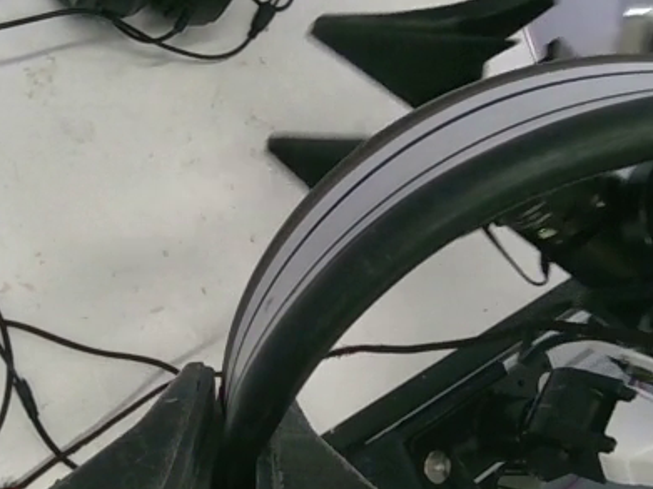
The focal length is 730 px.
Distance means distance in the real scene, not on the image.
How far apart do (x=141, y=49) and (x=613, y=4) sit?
50.2 centimetres

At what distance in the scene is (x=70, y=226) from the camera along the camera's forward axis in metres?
0.523

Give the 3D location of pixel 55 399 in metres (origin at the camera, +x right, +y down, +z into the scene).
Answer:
(-0.195, 0.112, 0.498)

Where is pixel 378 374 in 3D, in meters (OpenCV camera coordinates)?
(0.046, 0.119, 0.654)

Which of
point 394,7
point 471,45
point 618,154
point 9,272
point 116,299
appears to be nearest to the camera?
point 618,154

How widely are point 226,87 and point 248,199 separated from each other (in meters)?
0.095

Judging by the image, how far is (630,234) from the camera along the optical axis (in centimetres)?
35.6

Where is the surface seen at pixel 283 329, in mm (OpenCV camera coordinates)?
(-6, 12, 96)

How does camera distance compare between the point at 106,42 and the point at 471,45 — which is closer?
the point at 471,45

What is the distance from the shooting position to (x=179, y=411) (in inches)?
4.31

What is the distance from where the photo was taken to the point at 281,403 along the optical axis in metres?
0.097

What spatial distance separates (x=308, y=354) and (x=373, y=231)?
1.8 centimetres

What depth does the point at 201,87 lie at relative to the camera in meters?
0.599

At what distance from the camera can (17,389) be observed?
0.483 meters

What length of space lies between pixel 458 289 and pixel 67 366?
0.383 m

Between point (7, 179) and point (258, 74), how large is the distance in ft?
0.762

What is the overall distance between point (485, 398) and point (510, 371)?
0.162 feet

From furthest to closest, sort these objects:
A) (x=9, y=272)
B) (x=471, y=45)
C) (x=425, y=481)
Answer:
(x=425, y=481), (x=9, y=272), (x=471, y=45)

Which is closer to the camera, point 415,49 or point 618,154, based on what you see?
point 618,154

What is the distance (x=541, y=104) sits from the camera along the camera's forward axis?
10.3 centimetres

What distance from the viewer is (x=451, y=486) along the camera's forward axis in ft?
2.193

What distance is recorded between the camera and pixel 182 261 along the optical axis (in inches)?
22.34

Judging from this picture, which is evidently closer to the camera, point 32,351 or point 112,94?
point 32,351
